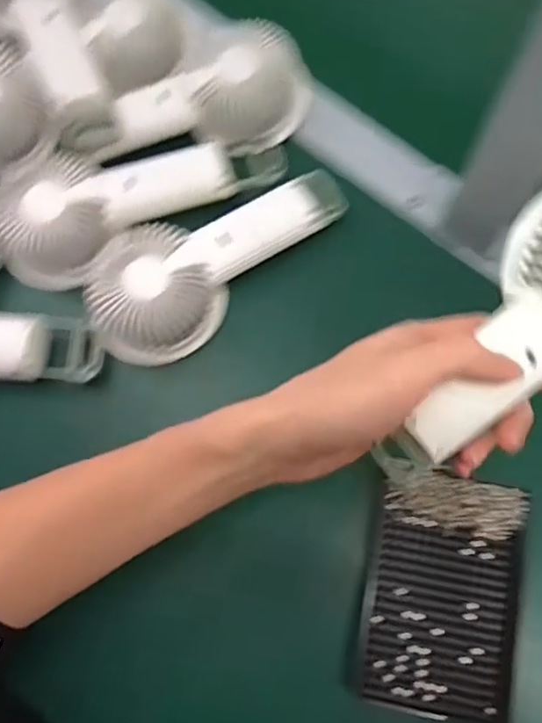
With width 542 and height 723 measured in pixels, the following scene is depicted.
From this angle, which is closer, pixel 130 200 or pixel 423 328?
pixel 423 328

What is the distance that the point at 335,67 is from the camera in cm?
95.5

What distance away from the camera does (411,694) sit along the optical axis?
345 mm

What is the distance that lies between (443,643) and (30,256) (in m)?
0.36

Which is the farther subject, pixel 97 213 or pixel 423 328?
pixel 97 213

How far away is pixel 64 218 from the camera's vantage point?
397mm

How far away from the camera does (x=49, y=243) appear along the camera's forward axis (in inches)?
15.73

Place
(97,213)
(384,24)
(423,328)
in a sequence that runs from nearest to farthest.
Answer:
(423,328)
(97,213)
(384,24)

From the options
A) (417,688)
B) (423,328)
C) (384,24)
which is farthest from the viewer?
(384,24)

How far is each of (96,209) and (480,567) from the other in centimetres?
34.0

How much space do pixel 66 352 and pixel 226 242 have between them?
0.428ft

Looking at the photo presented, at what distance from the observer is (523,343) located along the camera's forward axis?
0.27 meters

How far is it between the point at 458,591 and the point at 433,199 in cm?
27.2

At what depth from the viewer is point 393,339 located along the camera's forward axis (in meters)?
0.27

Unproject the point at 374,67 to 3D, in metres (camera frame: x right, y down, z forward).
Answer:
(0.169, -0.478, 0.950)

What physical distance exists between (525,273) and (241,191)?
0.21m

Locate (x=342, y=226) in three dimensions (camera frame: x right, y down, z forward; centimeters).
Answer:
(5.1, -9.6, 42.0)

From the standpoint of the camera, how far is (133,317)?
0.38m

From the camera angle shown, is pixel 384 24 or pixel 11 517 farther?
pixel 384 24

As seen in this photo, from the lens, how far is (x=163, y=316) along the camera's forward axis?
0.38 m

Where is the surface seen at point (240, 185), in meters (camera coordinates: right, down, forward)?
(-0.021, -0.124, 0.417)

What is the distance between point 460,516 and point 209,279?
8.65 inches

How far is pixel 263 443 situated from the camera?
27.8 cm
